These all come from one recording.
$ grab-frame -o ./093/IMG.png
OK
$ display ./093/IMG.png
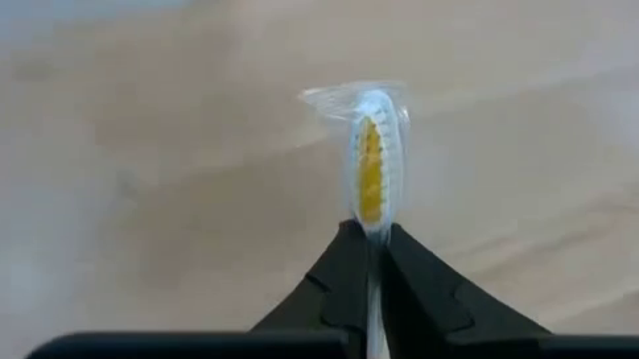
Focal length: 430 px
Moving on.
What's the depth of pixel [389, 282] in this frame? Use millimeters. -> 83
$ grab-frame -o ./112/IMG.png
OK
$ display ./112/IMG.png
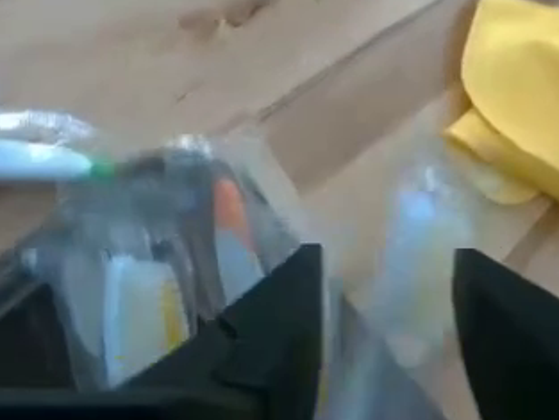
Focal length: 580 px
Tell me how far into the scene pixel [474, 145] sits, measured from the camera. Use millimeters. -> 285
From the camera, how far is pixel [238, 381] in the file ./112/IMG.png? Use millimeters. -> 61
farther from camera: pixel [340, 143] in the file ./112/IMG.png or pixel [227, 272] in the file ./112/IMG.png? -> pixel [340, 143] in the file ./112/IMG.png
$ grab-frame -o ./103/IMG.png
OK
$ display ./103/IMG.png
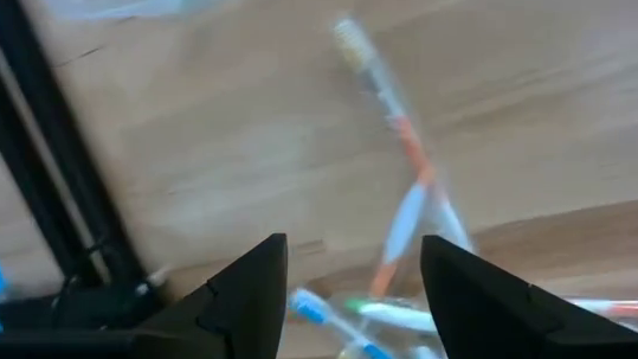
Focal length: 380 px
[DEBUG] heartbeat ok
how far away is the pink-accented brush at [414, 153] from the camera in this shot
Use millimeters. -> 243
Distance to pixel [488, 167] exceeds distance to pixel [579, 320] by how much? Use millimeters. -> 174
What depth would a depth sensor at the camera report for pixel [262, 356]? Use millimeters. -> 78
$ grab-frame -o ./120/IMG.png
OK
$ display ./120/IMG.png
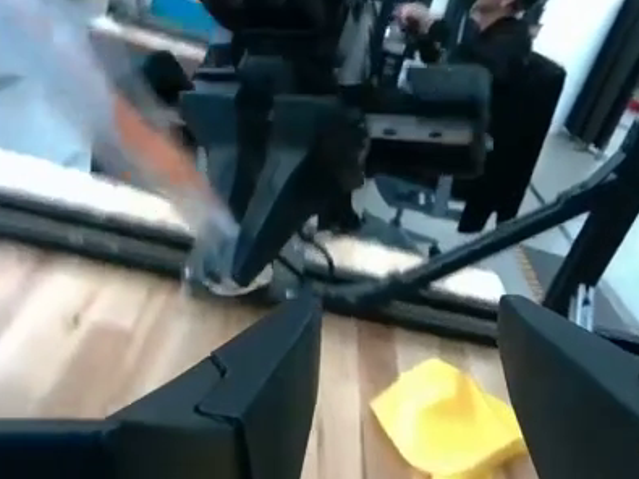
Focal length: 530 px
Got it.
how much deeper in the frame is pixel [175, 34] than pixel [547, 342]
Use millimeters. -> 1533
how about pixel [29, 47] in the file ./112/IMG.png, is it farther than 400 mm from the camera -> Nope
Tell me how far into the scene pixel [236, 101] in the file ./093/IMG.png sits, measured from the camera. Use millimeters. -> 137
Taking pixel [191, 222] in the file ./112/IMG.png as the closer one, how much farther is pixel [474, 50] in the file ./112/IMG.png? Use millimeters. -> 159
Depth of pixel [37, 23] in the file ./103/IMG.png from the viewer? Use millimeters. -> 293
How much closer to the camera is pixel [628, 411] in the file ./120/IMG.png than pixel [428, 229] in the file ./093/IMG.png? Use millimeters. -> 93
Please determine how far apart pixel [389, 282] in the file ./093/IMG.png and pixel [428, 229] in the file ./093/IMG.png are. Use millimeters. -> 75
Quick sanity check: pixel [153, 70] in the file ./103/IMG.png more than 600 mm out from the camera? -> Nope
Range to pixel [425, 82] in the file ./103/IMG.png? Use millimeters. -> 230
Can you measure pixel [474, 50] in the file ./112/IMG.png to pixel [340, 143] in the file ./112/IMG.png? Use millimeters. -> 102
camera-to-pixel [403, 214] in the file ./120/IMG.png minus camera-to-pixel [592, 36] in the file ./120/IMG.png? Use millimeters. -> -2442
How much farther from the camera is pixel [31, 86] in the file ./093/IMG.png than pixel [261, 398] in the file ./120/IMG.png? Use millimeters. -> 61
